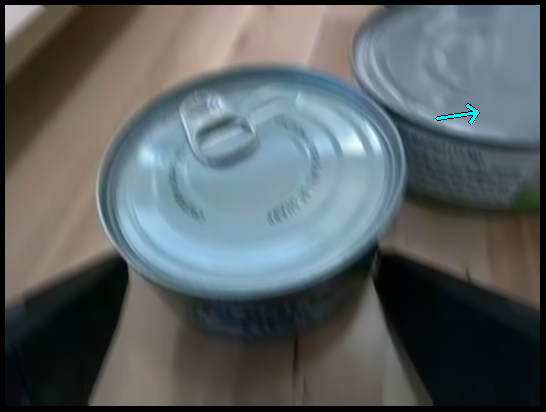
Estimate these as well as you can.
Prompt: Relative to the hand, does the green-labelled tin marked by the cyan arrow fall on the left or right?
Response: right

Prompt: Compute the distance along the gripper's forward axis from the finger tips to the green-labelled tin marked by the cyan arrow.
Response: about 8 millimeters

